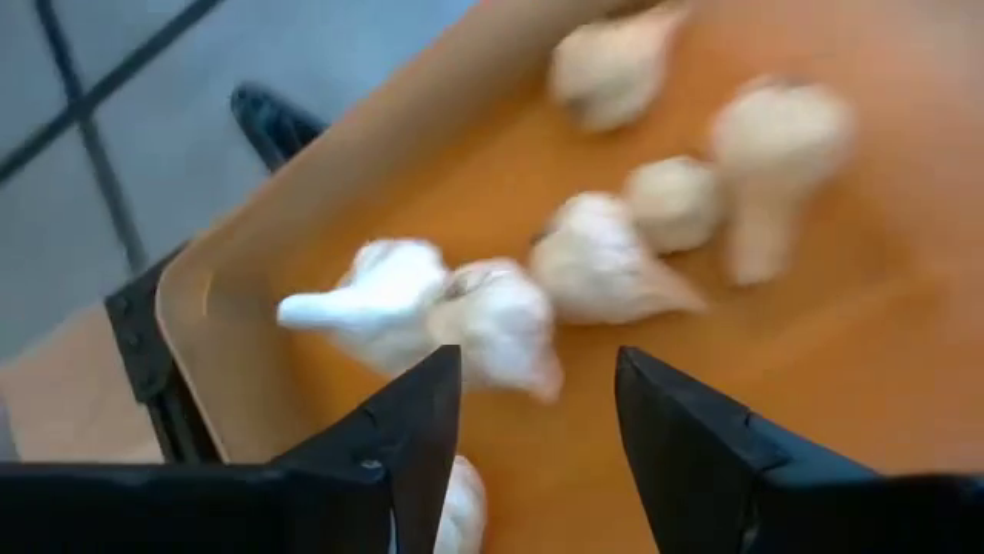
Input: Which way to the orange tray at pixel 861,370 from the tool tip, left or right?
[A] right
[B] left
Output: [A]
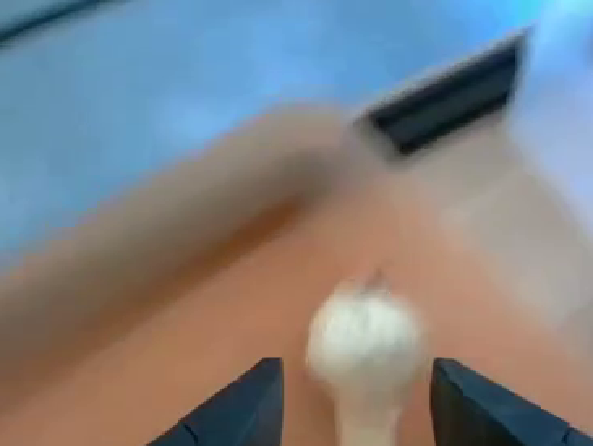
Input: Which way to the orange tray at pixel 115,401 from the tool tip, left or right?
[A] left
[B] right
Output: [A]
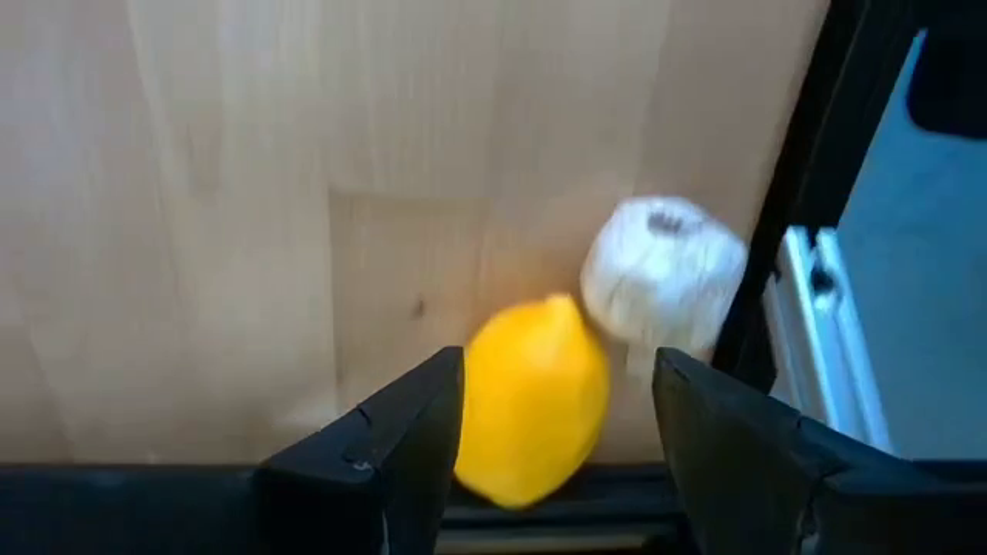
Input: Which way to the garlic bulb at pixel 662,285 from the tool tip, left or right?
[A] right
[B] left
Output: [A]
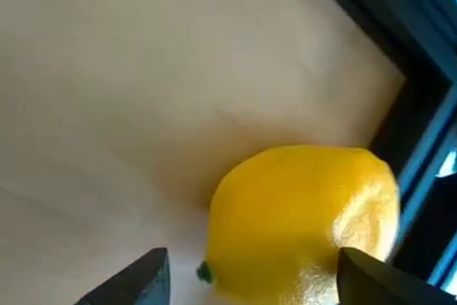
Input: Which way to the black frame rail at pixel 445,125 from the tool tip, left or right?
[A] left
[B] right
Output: [B]
